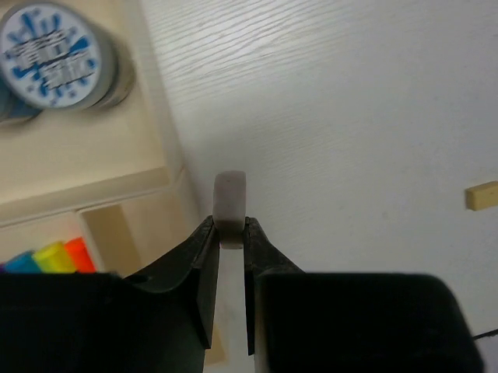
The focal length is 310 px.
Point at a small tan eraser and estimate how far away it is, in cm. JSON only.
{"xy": [481, 197], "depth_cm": 30.6}
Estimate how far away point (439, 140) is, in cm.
29.6
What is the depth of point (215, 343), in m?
0.278
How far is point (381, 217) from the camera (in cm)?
31.7
